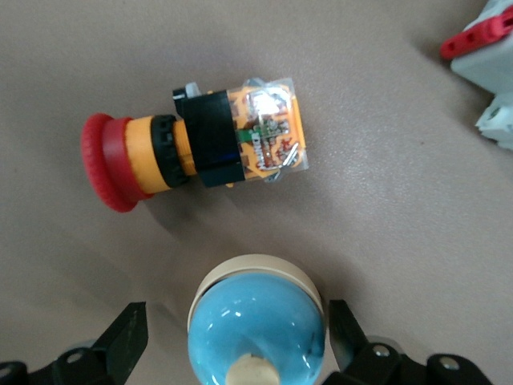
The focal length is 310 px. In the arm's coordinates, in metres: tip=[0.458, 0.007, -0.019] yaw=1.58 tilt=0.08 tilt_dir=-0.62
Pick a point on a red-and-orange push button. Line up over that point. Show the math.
Red-and-orange push button: at (193, 153)
Where the gripper would land: (237, 306)
Offset right in the picture ≈ -0.009 m
Offset up in the picture ≈ 0.083 m
Picture right, in the arm's axes = (cos(yaw), sin(yaw)) = (cos(1.58), sin(1.58)) = (-0.009, 1.000)
Picture up, in the arm's axes = (-sin(yaw), cos(yaw)) = (-1.000, -0.009)
Move = offset right × picture right + offset up × picture up = -0.009 × (-0.009, 1.000) + 0.083 × (-1.000, -0.009) = (-0.083, -0.010) m
Goal = tip + move = (0.458, 0.007) + (-0.083, -0.010) = (0.375, -0.003) m
Distance to move = √((-0.083)² + (-0.010)²) = 0.084 m
Lined up already (within 0.02 m)? 0.084 ≥ 0.02, so no
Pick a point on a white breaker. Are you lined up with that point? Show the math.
White breaker: at (489, 72)
Where the gripper would land: (237, 306)
Offset right in the picture ≈ 0.098 m
Offset up in the picture ≈ 0.110 m
Picture right, in the arm's axes = (cos(yaw), sin(yaw)) = (cos(1.58), sin(1.58)) = (-0.009, 1.000)
Picture up, in the arm's axes = (-sin(yaw), cos(yaw)) = (-1.000, -0.009)
Move = offset right × picture right + offset up × picture up = 0.098 × (-0.009, 1.000) + 0.110 × (-1.000, -0.009) = (-0.111, 0.097) m
Goal = tip + move = (0.458, 0.007) + (-0.111, 0.097) = (0.347, 0.104) m
Distance to move = √((-0.111)² + 0.097²) = 0.147 m
Lined up (within 0.02 m)? 0.147 ≥ 0.02, so no
